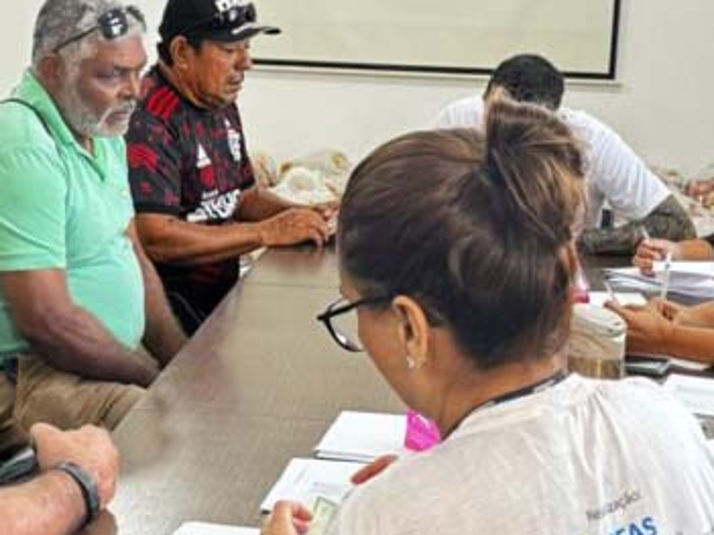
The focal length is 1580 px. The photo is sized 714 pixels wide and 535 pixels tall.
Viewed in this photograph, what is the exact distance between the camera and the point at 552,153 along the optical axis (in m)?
1.17

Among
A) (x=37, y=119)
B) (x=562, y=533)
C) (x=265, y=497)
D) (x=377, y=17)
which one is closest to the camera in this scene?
(x=562, y=533)

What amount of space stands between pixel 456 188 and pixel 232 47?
243 cm

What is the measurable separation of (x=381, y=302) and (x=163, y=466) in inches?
32.6

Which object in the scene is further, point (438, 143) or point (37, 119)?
point (37, 119)

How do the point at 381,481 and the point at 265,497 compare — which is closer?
the point at 381,481

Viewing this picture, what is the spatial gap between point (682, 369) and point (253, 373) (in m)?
0.68

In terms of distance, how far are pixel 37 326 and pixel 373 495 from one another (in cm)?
161

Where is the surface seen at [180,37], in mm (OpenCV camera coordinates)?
(-395, -512, 3505)

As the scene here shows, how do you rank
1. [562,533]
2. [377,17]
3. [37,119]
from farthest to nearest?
1. [377,17]
2. [37,119]
3. [562,533]

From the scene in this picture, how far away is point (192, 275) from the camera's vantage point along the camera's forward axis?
353 cm

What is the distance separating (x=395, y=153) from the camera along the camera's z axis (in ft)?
3.86

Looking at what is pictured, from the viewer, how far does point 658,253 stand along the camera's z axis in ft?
10.9

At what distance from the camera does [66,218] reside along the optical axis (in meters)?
2.73

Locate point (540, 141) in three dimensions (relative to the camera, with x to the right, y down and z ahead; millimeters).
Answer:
(134, -92, 1164)

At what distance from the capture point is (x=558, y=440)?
112 cm

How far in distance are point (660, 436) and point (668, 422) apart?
26mm

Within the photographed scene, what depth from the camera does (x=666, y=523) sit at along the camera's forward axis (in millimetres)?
1135

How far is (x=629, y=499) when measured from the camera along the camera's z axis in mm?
1121

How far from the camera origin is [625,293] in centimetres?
304

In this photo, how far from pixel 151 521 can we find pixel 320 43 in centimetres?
497

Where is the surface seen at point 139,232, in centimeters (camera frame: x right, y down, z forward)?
(-48, -8, 343)

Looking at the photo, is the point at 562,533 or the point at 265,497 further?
the point at 265,497
